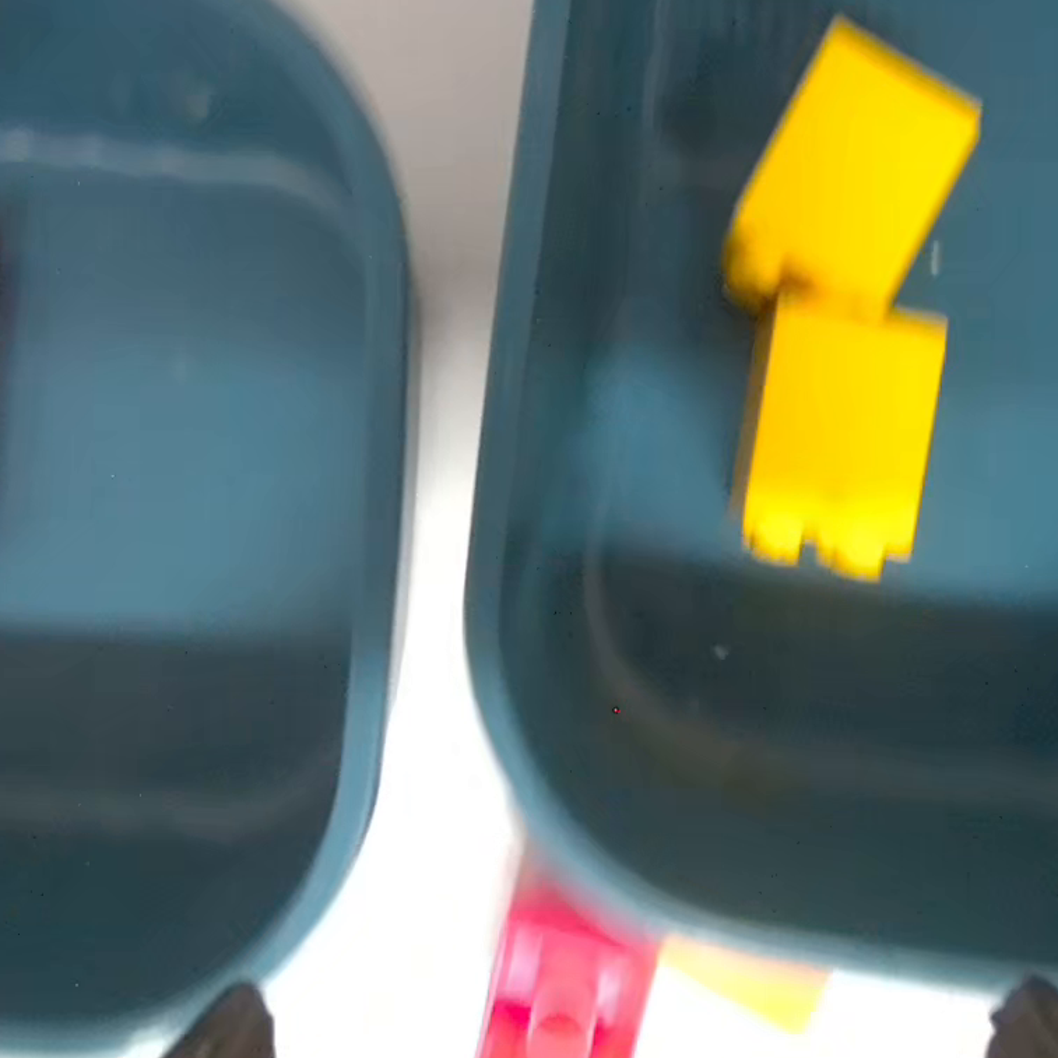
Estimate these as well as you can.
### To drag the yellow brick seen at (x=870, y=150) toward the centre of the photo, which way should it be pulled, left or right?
left

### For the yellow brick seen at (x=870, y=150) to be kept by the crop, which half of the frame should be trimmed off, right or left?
left

